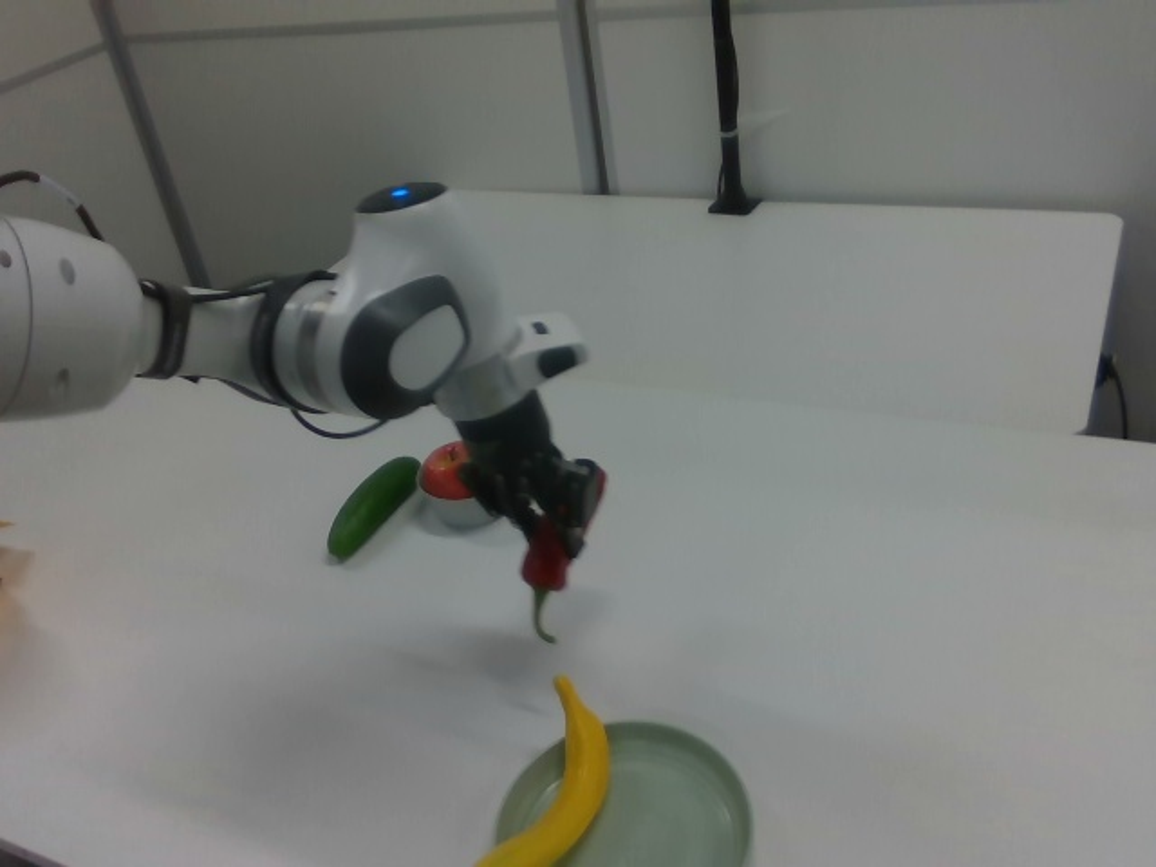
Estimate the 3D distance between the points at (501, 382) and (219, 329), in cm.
20.9
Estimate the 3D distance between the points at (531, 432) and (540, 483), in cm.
5.6
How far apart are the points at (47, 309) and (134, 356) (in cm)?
6.2
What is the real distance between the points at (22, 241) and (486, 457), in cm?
40.7
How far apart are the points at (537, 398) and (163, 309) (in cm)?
29.5
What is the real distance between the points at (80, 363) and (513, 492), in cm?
43.5
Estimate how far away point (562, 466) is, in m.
0.906
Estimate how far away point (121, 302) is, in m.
0.591
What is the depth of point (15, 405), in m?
0.568
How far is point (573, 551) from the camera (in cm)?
96.4
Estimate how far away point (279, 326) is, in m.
0.773
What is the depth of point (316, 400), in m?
0.773
